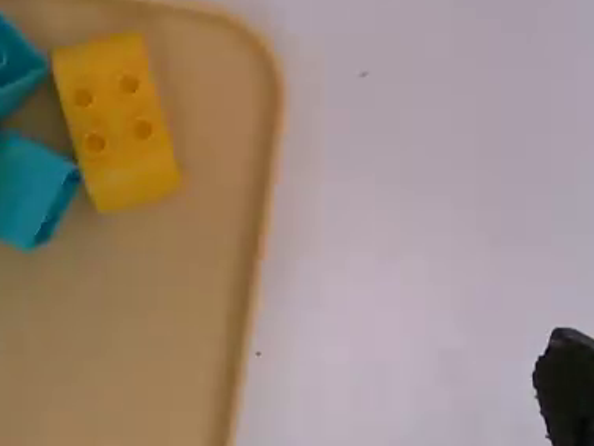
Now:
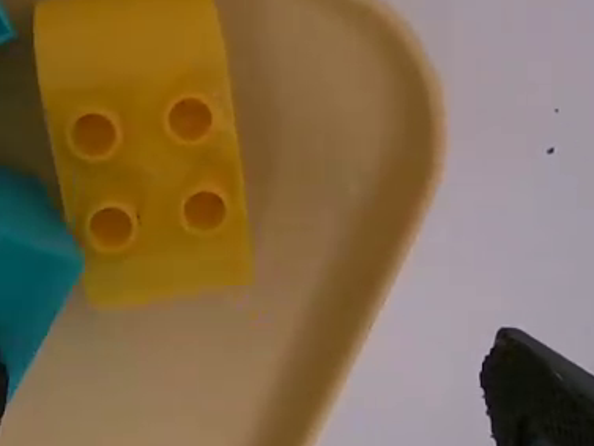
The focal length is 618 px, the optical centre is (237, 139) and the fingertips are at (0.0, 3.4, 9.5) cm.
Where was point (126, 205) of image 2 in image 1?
[101, 132]
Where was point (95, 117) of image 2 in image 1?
[83, 91]
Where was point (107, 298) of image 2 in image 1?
[102, 187]
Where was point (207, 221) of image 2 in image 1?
[143, 135]
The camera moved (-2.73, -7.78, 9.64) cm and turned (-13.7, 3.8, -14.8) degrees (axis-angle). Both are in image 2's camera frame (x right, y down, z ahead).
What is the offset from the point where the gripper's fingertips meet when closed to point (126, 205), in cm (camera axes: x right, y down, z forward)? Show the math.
In image 1: (101, 132)
Lens distortion: small
With the camera's turn undone = (101, 132) rotated by (13.7, -3.8, 14.8) degrees = (78, -62)
Disparity in y = -62 - 205 = -267 px
Pixels from centre = -62 - 139 = -201 px
Depth = (focal length * move down - pixels from centre * move ahead) / disparity = (618 * (-7.78) - (-201) * 9.64) / (-267) = (-4808.04 - (-1937.64)) / (-267) = -2870.4 / (-267) = 10.8 cm
Right of the camera = (x - centre x) * depth / focal length = (126 - 237) * 10.8 / 618 = -1.9 cm
Down from the camera = (y - centre y) * depth / focal length = (205 - 139) * 10.8 / 618 = 1.2 cm
From the fingertips = (right, down, depth) - fingertips = (-1.9, 1.2, 10.8) - (0.0, 3.4, 9.5) = (-1.9, -2.2, 1.3) cm
Between the fingers? no
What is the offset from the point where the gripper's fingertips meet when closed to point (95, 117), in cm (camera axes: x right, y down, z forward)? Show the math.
In image 1: (83, 91)
Lens distortion: small
With the camera's turn undone = (83, 91) rotated by (13.7, -3.8, 14.8) degrees = (68, -112)
Disparity in y = -112 - 117 = -229 px
Pixels from centre = -112 - 139 = -251 px
Depth = (focal length * move down - pixels from centre * move ahead) / disparity = (618 * (-7.78) - (-251) * 9.64) / (-229) = (-4808.04 - (-2419.64)) / (-229) = -2388.4 / (-229) = 10.4 cm
Right of the camera = (x - centre x) * depth / focal length = (95 - 237) * 10.4 / 618 = -2.4 cm
Down from the camera = (y - centre y) * depth / focal length = (117 - 139) * 10.4 / 618 = -0.4 cm
From the fingertips = (right, down, depth) - fingertips = (-2.4, -0.4, 10.4) - (0.0, 3.4, 9.5) = (-2.4, -3.8, 0.9) cm
Between the fingers? no
